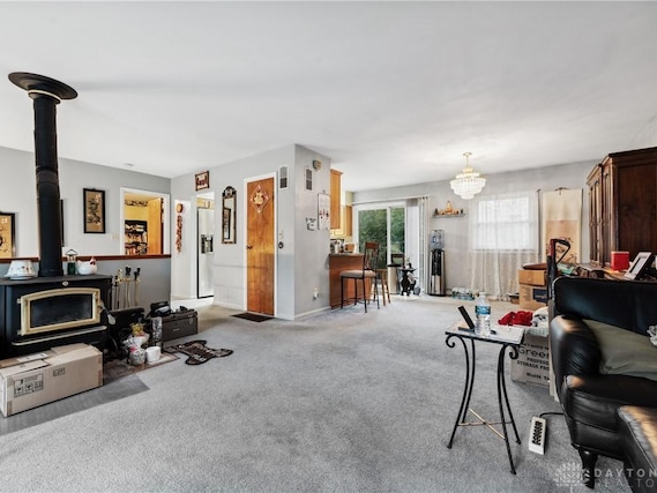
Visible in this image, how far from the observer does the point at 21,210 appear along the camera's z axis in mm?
4337

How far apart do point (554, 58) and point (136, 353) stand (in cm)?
409

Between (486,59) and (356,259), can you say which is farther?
(356,259)

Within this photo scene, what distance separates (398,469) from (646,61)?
3.34 metres

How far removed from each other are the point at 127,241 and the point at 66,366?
5.86 meters

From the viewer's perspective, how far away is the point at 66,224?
4798mm

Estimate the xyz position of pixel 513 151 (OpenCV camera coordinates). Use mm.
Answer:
(2717, -1402, 4845)

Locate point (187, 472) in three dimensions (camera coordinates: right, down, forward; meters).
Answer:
(-0.65, 1.05, 1.44)

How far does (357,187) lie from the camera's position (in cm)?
756

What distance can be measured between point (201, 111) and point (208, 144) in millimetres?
1139

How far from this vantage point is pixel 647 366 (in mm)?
1552

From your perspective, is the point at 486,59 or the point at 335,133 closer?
the point at 486,59

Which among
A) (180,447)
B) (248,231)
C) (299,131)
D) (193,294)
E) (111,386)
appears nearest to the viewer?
(180,447)

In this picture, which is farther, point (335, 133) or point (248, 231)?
point (248, 231)

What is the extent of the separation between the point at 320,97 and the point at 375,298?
3.64m

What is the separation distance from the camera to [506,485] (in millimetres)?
1420

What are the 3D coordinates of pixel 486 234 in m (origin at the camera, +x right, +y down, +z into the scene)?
(3.09, -0.23, 6.42)

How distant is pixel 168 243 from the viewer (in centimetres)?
612

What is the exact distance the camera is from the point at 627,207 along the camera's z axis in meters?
3.34

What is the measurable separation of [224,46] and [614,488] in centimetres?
320

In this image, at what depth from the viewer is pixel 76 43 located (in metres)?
2.08

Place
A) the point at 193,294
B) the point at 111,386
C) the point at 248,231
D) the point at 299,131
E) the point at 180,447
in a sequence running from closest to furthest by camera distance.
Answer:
the point at 180,447, the point at 111,386, the point at 299,131, the point at 248,231, the point at 193,294

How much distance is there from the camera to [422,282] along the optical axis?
23.1 feet
